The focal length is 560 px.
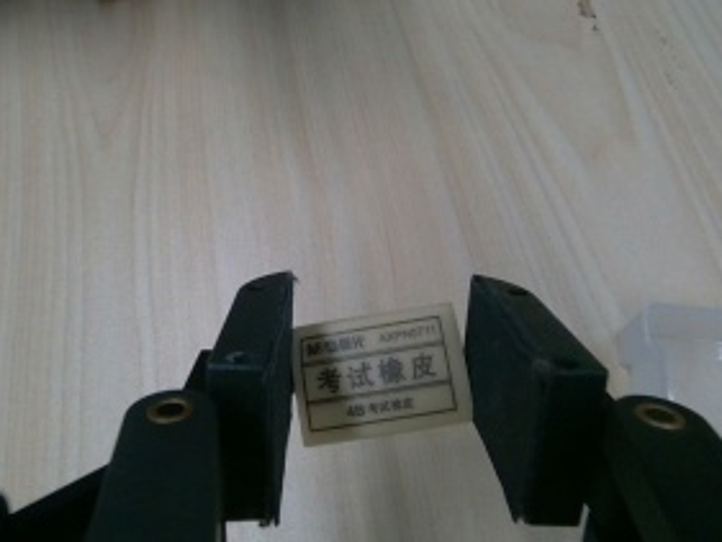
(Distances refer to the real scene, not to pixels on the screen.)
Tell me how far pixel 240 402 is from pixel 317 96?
16.9 cm

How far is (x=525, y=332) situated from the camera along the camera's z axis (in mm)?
75

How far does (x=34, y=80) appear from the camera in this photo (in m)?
0.222

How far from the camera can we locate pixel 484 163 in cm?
20.1

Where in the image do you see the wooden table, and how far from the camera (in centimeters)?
[165, 163], 20.3 centimeters

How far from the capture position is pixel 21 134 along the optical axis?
210 millimetres

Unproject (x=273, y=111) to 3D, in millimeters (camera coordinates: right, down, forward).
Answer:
(-34, -61, 212)

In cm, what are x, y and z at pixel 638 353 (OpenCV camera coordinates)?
(7.8, 2.3, 16.1)

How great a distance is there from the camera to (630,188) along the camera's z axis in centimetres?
19.6

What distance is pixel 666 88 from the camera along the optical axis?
214 mm

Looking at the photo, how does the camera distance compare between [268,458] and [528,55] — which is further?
[528,55]

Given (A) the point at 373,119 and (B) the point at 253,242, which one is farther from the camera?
(A) the point at 373,119

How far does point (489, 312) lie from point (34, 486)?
5.74 inches

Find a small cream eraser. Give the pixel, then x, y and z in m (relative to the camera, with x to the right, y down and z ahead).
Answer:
[378,376], at (0.003, 0.017, 0.088)

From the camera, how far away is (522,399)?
2.82 inches

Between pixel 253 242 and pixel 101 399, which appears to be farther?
pixel 253 242

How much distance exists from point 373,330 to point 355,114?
139mm

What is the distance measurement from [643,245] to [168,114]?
17.6 cm

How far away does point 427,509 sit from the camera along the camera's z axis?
153 millimetres
